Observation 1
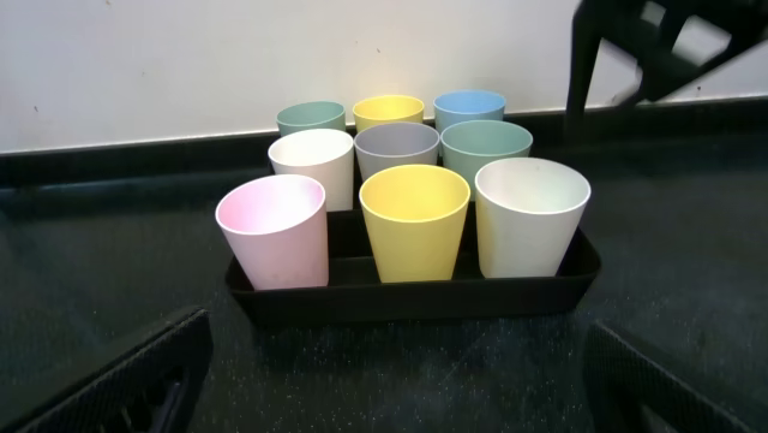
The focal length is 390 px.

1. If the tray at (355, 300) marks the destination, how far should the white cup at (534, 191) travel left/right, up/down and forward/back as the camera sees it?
left 14.3cm / down 8.1cm / back 3.1cm
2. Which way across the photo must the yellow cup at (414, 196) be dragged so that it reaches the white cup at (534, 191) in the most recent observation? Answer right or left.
right
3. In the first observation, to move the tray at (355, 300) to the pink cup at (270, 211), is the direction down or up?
up
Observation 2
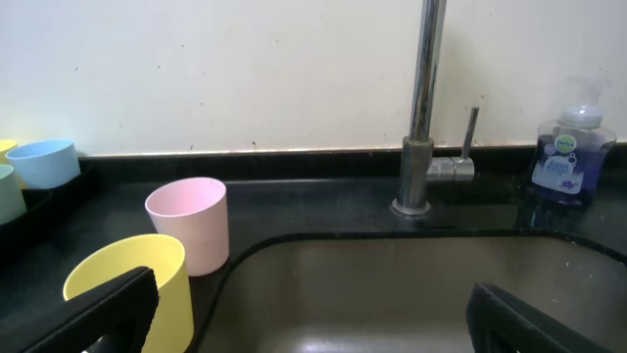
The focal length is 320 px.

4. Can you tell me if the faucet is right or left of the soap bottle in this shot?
left
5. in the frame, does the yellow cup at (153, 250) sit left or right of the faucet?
left
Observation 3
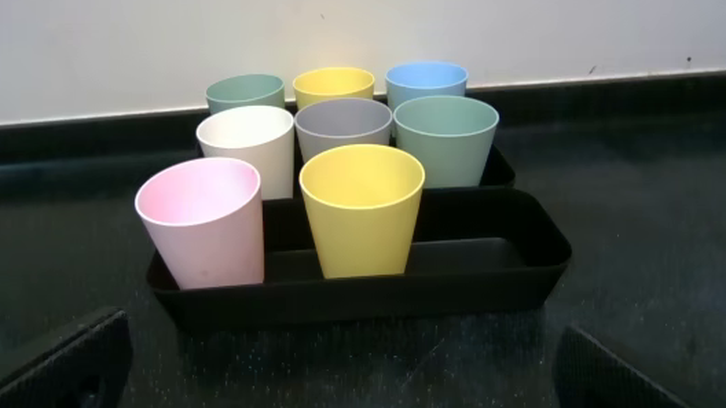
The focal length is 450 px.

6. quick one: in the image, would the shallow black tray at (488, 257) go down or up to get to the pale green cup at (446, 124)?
up
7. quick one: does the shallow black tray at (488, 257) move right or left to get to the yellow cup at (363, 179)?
left
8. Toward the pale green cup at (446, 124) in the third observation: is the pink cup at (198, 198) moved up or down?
up
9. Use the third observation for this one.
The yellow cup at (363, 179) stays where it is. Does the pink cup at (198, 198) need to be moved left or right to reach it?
right
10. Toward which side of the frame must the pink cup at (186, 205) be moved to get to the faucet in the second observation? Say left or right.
right
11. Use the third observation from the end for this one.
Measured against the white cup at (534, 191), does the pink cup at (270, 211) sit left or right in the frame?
left
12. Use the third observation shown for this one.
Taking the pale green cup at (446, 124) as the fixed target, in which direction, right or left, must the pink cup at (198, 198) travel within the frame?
right
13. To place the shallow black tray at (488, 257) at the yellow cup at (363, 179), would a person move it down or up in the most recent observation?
up
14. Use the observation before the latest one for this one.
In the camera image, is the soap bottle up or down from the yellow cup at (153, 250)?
up
